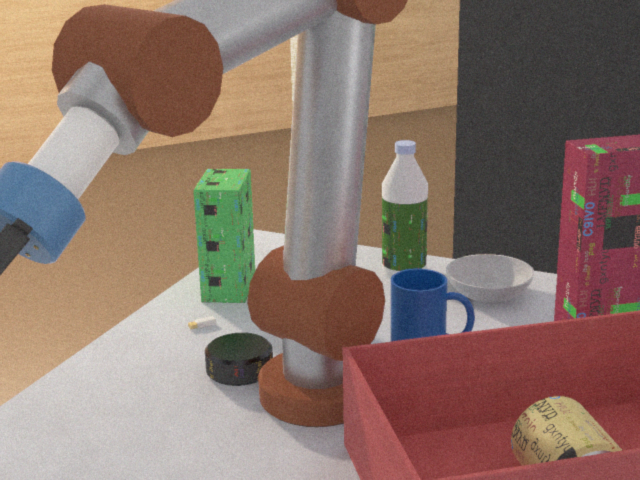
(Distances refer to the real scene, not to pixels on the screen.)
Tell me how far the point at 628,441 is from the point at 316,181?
0.445 m

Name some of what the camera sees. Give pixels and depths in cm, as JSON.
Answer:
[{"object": "bowl", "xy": [489, 277], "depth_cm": 155.2}, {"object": "bottle", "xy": [404, 213], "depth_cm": 153.1}]

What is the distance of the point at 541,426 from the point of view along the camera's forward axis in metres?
1.030

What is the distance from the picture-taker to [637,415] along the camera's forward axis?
1.192 m

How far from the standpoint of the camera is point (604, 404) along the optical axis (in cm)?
120.9

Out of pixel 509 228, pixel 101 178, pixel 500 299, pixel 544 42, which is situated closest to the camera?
pixel 500 299

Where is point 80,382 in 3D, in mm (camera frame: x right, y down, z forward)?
(-298, 178, 1298)

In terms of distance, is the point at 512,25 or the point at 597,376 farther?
the point at 512,25

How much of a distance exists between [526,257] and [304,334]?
4.703 feet

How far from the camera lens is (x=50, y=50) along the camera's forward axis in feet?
13.551

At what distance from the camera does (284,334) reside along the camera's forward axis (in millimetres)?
1187

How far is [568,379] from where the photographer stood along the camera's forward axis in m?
1.185

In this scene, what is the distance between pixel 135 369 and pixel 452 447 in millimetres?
428

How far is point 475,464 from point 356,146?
0.363 meters

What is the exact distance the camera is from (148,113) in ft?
3.010

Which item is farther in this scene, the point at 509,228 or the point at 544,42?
the point at 509,228

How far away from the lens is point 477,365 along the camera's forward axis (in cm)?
115.1

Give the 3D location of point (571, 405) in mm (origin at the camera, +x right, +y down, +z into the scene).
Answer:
(254, 167, 1051)
